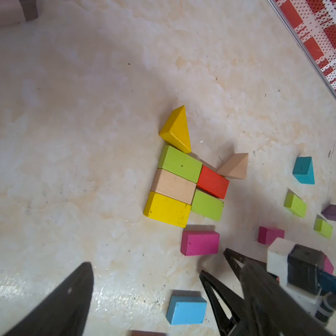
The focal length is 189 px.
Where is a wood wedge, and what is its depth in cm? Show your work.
Pixel: (234, 166)
Edges: (222, 164), (247, 166)
Apparent size = √((247 - 222)² + (166 - 164)²) = 25 px
Physical size ≈ 3.8 cm
Depth = focal length · physical size / apparent size = 189 · 3.8 / 25 = 28.7 cm
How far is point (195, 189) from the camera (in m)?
0.269
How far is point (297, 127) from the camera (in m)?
0.427
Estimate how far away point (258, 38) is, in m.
0.357
